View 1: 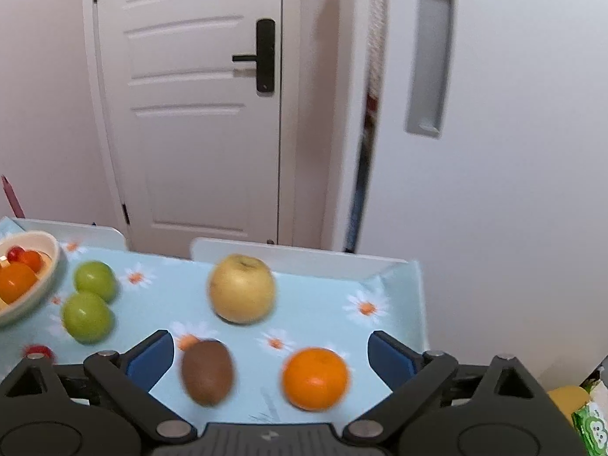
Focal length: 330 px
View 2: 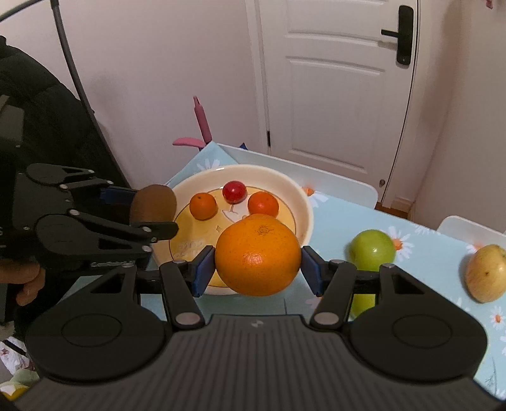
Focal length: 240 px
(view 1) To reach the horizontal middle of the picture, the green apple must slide right.
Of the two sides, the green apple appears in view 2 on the right.
